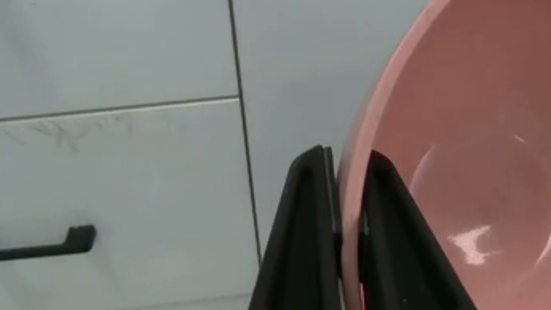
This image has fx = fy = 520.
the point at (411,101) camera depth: 5.6 in
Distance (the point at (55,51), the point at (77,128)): 2.3 in
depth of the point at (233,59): 14.9 in
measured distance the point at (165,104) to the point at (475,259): 11.0 in
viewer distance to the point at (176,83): 15.1 in
